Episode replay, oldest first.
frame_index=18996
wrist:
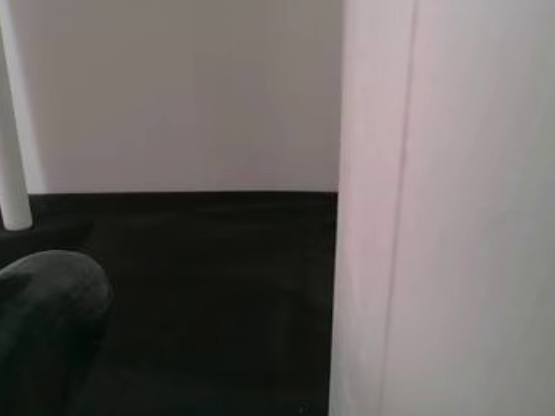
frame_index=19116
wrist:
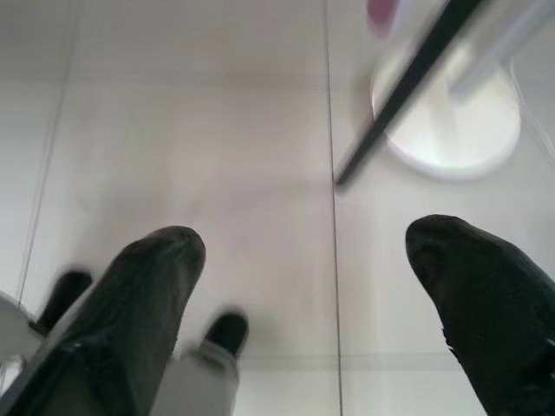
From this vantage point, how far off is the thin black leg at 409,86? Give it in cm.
30.1 cm
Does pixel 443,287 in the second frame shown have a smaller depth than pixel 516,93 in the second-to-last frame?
no
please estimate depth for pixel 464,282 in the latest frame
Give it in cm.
7.7 cm
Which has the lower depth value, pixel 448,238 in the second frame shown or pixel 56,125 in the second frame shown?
pixel 448,238 in the second frame shown
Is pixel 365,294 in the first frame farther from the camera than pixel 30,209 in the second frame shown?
no
